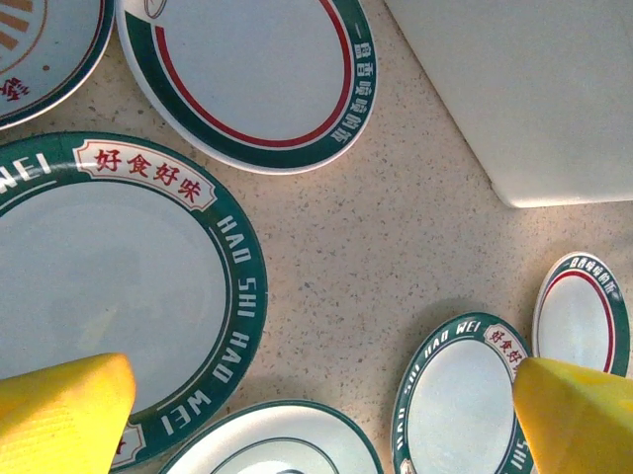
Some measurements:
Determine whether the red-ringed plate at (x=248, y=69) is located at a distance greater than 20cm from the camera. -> Yes.
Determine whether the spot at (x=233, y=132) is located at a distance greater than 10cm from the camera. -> Yes.
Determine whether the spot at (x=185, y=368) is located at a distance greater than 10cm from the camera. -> Yes.
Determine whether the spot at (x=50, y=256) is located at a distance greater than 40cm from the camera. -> No.
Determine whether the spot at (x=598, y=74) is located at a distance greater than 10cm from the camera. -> Yes.
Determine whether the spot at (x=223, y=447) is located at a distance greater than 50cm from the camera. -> No.
